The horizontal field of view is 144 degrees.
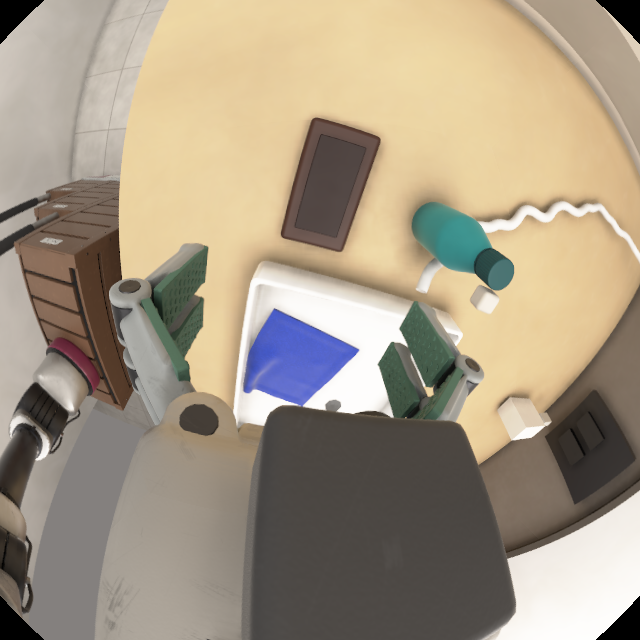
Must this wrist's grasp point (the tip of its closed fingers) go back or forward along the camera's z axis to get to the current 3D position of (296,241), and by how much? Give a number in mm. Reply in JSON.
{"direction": "forward", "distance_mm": 179}

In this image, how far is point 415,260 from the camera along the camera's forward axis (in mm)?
343

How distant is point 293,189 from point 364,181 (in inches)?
3.34

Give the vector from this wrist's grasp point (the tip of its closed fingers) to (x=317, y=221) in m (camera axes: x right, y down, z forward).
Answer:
(0.005, -0.117, 0.158)

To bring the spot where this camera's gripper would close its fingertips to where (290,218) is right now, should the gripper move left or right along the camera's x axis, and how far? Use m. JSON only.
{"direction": "left", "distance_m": 0.028}

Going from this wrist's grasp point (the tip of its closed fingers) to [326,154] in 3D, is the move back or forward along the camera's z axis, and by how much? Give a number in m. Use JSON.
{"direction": "forward", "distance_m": 0.110}

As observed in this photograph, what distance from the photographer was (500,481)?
76.8 centimetres

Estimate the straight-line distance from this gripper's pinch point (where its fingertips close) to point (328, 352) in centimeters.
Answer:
29.6

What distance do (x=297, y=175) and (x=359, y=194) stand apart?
7.7cm

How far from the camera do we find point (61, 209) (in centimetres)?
42.2

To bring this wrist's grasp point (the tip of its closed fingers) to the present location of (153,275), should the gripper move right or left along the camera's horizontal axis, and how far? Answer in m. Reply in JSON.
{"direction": "left", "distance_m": 0.053}

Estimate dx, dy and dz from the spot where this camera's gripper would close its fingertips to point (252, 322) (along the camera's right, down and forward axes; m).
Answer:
(-0.096, 0.007, 0.247)

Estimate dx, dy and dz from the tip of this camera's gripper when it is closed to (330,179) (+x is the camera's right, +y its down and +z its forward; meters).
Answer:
(0.020, -0.159, 0.128)

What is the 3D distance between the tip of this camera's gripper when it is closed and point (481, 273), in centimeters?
16.6

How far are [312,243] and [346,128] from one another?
0.496 ft

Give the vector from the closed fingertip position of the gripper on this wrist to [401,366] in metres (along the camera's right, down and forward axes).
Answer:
(0.053, 0.029, -0.003)

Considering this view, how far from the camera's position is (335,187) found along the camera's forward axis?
0.270 m

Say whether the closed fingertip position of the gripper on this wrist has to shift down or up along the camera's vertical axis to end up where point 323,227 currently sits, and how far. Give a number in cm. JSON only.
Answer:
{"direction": "up", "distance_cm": 11.0}

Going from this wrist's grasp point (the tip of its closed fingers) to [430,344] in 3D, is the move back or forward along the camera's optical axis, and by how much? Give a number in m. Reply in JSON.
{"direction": "back", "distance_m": 0.024}

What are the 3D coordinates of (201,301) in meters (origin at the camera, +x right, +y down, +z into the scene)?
(-0.063, -0.010, 0.125)
